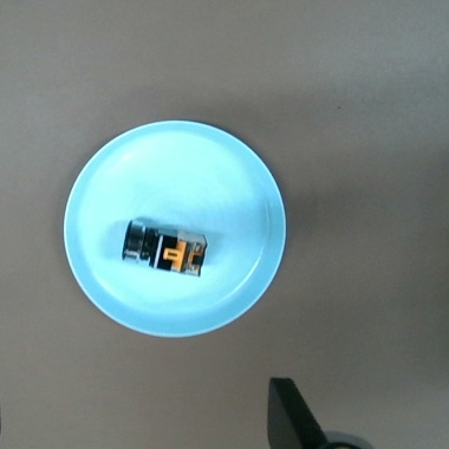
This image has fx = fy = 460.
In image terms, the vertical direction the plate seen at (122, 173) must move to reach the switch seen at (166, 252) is down.
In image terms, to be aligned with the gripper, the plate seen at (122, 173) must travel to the right.
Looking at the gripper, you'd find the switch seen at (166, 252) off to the right in this shot.
